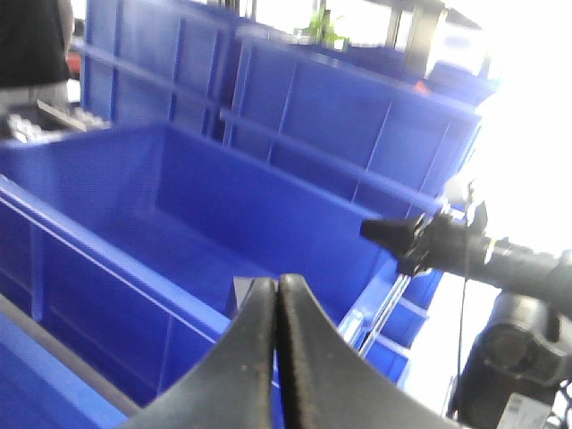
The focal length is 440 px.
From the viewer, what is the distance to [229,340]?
0.279 ft

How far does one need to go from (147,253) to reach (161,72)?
500 millimetres

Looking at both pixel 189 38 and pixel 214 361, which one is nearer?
pixel 214 361

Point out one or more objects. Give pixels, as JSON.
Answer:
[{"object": "blue bin", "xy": [135, 259]}]

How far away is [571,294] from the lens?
0.417 m

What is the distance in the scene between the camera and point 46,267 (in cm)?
49.7

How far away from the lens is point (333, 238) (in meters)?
0.672

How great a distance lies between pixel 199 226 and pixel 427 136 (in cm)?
41.6

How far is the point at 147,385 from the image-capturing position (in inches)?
18.03

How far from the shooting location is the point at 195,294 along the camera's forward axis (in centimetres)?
63.2

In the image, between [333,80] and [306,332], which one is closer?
[306,332]

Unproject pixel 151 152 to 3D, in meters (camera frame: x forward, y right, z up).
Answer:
(0.759, -0.212, 0.074)

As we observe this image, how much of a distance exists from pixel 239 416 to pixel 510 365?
48.0 centimetres

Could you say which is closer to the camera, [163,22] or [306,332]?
[306,332]

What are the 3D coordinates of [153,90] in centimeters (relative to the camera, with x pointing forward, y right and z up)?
(104.7, -28.7, 24.8)

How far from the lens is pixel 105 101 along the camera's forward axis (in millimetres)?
1139

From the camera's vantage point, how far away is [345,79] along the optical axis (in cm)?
76.7

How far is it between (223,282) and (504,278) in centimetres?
37.7
